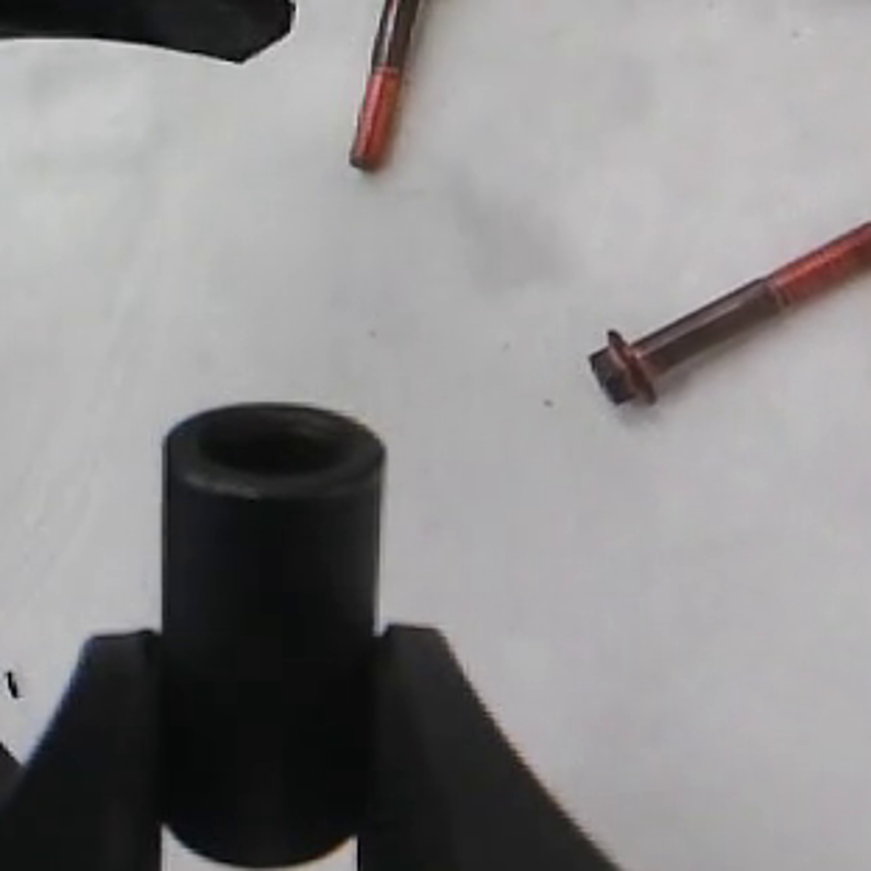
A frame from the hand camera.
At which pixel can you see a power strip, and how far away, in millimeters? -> can't see any power strip
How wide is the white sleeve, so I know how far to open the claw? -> not in the image
What's the actual width across the black sleeve? -> 17 mm
